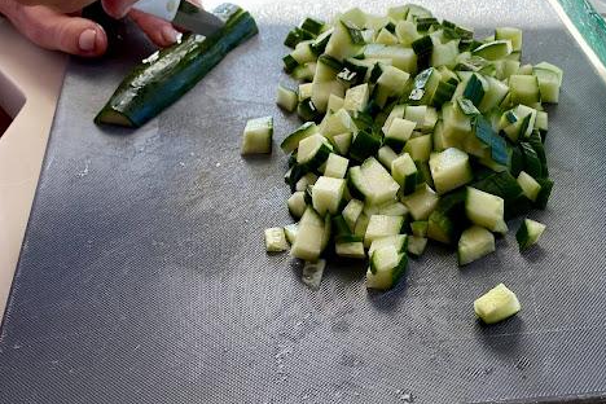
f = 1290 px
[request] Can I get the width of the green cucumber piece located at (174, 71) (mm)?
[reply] 33
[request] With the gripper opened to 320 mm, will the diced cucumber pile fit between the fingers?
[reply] Yes
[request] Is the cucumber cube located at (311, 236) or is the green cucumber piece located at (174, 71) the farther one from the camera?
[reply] green cucumber piece
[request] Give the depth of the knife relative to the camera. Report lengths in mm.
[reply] 903
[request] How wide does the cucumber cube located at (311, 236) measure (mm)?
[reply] 19
